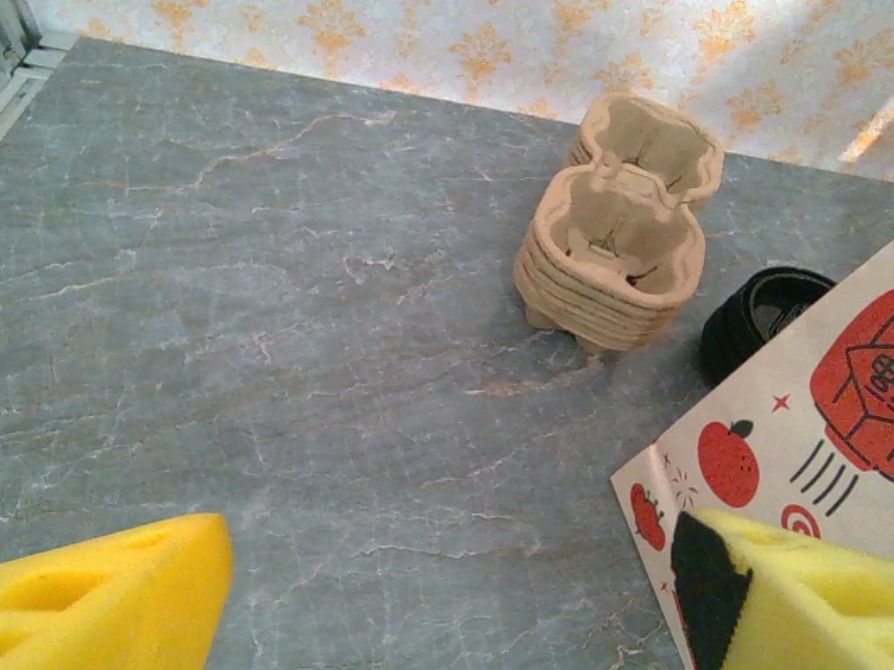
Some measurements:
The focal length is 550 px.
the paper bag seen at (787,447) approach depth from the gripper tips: 9.9 cm
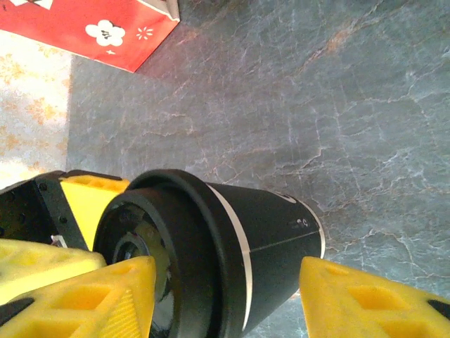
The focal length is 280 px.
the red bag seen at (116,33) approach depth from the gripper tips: 25.9 cm
